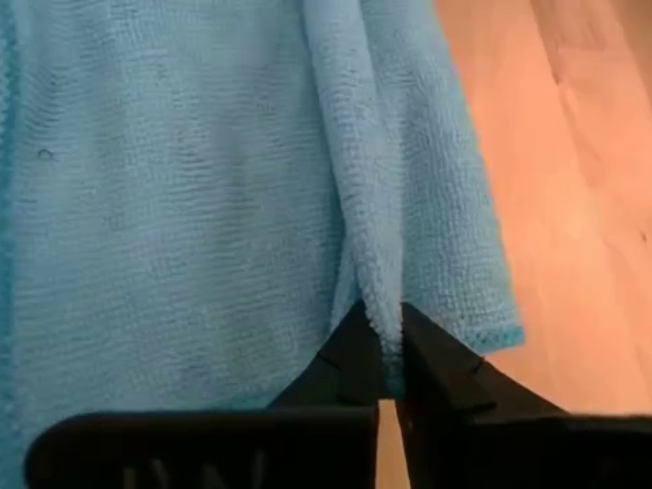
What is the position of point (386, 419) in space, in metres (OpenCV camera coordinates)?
(0.016, 0.046, 0.115)

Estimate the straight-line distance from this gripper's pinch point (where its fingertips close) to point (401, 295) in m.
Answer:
0.008

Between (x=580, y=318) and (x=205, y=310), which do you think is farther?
(x=580, y=318)

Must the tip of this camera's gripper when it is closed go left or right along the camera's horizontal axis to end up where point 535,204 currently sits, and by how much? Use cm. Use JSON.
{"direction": "right", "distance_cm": 5.6}

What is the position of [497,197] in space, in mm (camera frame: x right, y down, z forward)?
(57, -15, 143)

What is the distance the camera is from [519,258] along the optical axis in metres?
0.138

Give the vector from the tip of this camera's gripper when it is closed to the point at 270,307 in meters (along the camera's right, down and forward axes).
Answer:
(-0.029, -0.004, 0.002)

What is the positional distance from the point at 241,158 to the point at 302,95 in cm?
2.7

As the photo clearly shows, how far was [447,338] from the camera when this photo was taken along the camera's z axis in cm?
8.1

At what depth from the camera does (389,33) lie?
0.132m

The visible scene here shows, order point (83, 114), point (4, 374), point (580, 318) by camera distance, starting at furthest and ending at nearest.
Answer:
point (580, 318), point (83, 114), point (4, 374)

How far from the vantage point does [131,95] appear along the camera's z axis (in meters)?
0.119

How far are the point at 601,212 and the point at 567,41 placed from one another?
0.073m

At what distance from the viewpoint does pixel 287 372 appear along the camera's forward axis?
108 mm

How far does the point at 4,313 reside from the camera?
3.83 inches

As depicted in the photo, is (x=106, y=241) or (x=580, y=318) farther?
(x=580, y=318)

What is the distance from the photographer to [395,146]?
0.399ft

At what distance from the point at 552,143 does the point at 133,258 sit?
0.467ft

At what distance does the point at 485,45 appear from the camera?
16.0cm

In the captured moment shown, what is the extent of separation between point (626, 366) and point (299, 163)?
12.3 centimetres

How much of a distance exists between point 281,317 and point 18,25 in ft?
0.328

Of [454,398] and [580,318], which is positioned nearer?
[454,398]

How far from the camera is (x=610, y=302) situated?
142mm

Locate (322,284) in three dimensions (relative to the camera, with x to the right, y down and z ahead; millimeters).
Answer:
(-1, 10, 115)

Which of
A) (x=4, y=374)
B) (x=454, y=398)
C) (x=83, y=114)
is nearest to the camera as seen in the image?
(x=454, y=398)

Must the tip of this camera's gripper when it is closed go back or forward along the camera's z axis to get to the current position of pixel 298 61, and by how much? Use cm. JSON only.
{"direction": "forward", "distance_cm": 2.3}

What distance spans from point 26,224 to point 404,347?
0.294 ft
